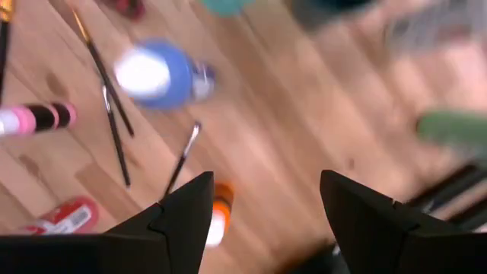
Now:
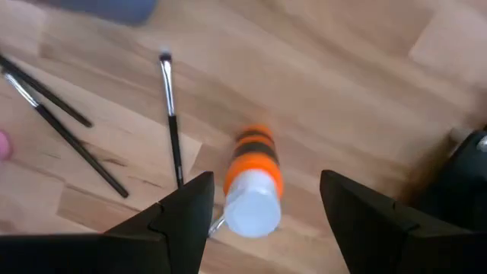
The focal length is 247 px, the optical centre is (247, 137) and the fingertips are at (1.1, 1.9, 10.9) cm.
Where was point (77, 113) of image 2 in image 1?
[129, 126]
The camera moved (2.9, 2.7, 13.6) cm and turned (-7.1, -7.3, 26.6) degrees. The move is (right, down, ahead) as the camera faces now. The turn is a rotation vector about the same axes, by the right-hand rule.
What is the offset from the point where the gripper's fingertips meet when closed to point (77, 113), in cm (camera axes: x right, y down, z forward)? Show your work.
In image 1: (129, 126)
Lens distortion: small
With the camera's turn undone = (129, 126) rotated by (7.1, 7.3, -26.6) degrees = (165, 142)
Shift in x = 165 − 77 = 88 px
Pixels from centre = 165 − 247 = -82 px
Depth = (focal length × move right − pixels from centre × move ahead) / shift = (247 × 2.9 − (-82) × 13.6) / 88 = (716.3 − (-1115.2)) / 88 = 1831.5 / 88 = 20.8 cm
Right of the camera ≈ -14.5 cm
Down from the camera ≈ -2.1 cm
Offset = (right, down, depth) − fingertips = (-14.5, -2.1, 20.8) − (1.1, 1.9, 10.9) = (-15.6, -4.0, 9.9) cm
Between the fingers? no
